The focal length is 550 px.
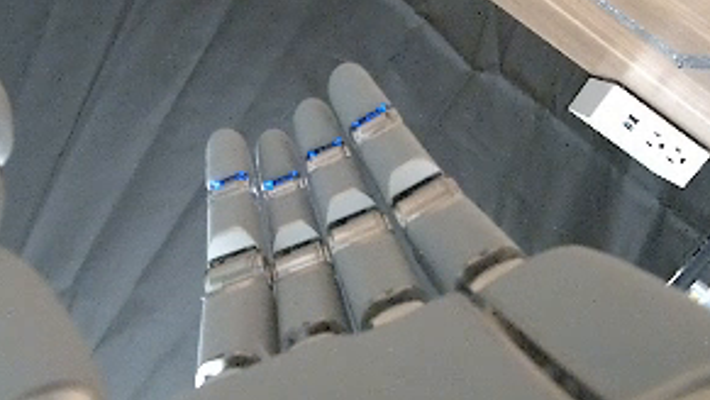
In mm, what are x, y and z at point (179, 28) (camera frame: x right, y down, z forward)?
(-225, -200, 677)

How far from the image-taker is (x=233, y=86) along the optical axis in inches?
27.45

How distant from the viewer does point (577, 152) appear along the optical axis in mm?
731

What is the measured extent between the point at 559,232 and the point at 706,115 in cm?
24.5

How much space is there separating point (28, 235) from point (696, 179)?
0.902 meters

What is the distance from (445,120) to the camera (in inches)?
28.15

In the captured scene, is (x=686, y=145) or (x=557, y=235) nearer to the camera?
(x=686, y=145)

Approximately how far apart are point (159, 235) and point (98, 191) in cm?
10.1

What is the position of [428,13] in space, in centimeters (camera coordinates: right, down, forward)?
(8.5, -20.8, 68.4)

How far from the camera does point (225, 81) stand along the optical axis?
69.5cm

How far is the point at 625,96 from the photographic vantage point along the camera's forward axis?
0.641 m

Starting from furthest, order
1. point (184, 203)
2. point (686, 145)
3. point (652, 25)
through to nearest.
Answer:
point (184, 203), point (686, 145), point (652, 25)

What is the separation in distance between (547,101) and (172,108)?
47.8 centimetres

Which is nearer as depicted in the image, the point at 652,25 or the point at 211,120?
the point at 652,25

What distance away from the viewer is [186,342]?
2.578 ft

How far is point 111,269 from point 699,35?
0.712 meters

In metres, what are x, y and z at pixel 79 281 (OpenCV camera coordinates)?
(-0.407, 0.111, 0.761)

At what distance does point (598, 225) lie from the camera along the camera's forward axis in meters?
0.754

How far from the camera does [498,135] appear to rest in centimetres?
72.2

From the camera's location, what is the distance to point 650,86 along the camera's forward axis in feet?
1.899

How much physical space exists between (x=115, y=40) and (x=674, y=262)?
30.58 inches

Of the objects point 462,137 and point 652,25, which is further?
point 462,137

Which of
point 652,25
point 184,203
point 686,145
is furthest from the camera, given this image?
point 184,203
